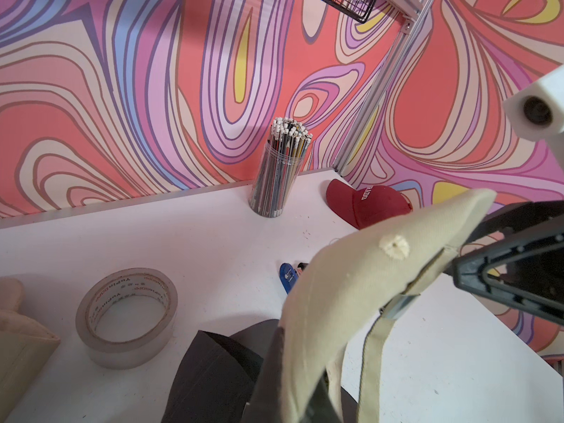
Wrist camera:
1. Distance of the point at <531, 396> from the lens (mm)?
around 424 millimetres
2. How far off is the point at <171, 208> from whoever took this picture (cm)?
around 46.9 centimetres
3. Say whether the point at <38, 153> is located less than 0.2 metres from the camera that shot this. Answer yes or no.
no
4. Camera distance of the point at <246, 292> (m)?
around 0.393 metres
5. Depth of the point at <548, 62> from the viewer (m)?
around 0.462 metres
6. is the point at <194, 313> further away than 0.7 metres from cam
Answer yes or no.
no
